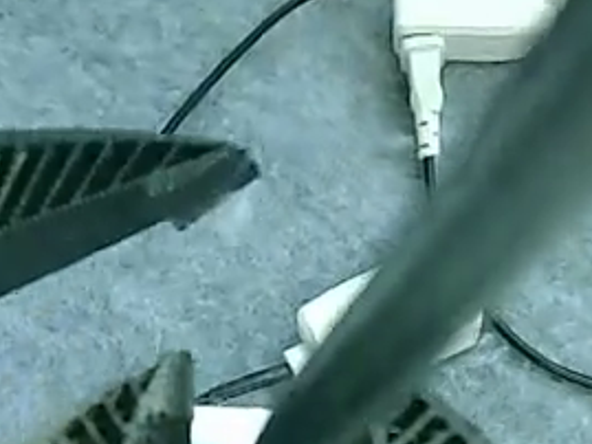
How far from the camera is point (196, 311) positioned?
309 mm

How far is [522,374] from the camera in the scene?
30.1 centimetres

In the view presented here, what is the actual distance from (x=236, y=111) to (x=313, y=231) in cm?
5.0

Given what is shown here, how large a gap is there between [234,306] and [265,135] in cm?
5.9

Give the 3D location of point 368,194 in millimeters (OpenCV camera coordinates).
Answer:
(23, -9, 320)

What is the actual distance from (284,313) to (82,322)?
0.207ft

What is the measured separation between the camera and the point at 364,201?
32.0 centimetres

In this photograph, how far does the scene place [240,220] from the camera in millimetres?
318

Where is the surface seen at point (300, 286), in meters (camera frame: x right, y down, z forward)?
(0.001, 0.020, 0.311)

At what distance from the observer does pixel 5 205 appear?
140 millimetres

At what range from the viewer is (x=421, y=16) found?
311 millimetres

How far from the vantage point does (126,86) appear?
33.4 cm

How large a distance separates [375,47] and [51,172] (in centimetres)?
21.2

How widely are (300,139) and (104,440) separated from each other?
0.747 feet

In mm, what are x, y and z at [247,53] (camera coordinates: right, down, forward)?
(-17, -58, 337)

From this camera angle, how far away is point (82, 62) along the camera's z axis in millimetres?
337

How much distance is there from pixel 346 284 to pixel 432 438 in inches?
7.90

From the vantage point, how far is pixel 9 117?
1.086 ft
